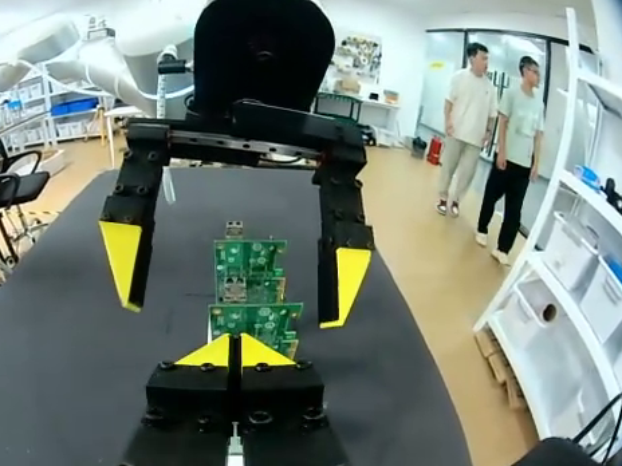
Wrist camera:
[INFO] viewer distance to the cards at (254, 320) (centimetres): 19.2
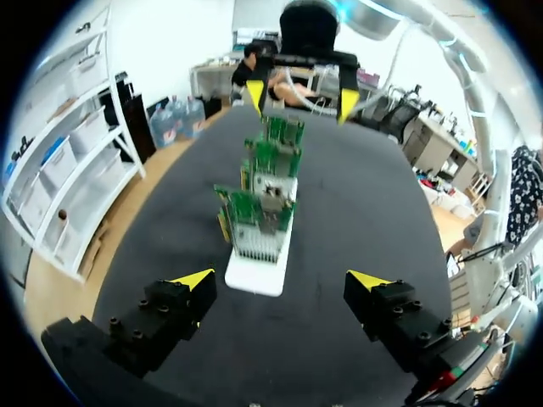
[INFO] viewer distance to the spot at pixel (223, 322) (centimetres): 19.0
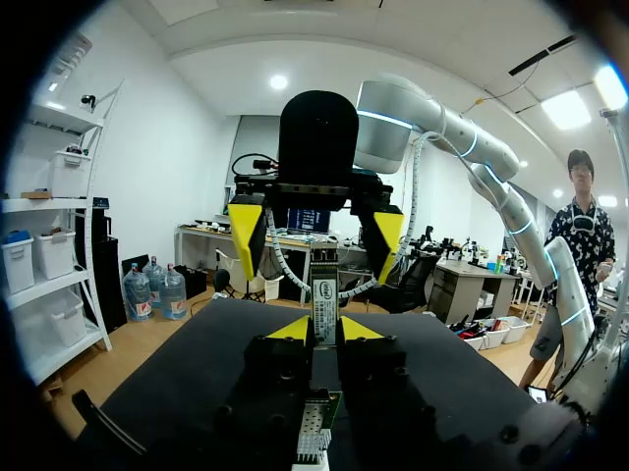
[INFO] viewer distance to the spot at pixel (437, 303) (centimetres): 174.8
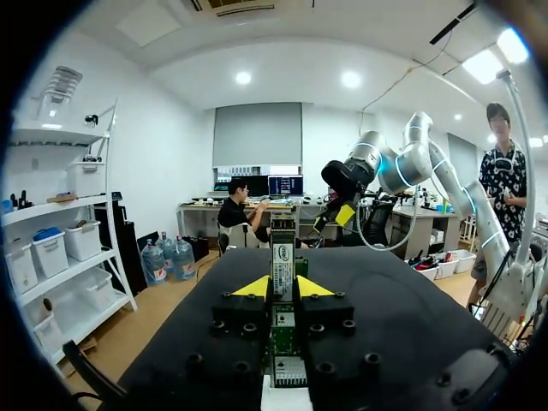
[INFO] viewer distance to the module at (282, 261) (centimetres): 11.4
